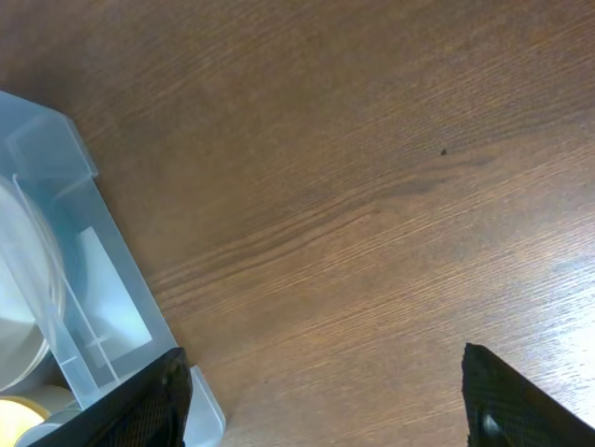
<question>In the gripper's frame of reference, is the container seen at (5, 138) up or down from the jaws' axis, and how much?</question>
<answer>Up 0.2 inches</answer>
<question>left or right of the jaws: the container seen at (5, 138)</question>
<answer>Left</answer>
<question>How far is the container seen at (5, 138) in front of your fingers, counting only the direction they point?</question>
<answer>8.6 inches</answer>
